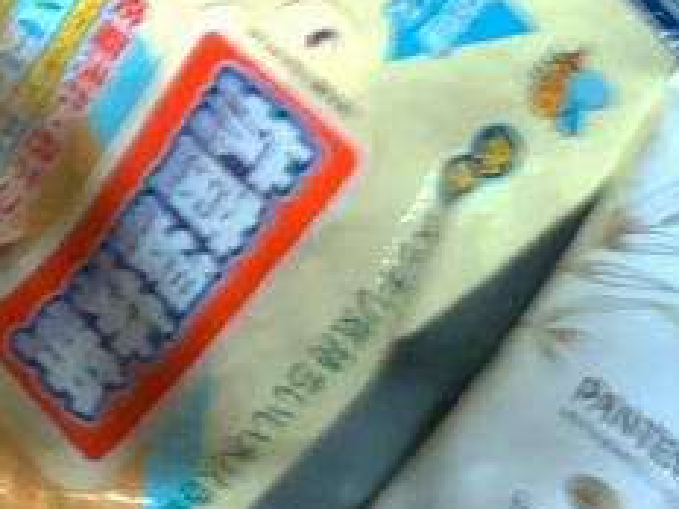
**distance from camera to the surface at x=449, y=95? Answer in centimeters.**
19.2cm

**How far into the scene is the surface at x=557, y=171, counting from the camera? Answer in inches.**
7.7in

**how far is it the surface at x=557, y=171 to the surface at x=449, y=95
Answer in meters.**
0.027m

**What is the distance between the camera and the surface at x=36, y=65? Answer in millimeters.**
208mm

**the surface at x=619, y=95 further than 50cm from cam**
no

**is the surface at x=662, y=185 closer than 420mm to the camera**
yes

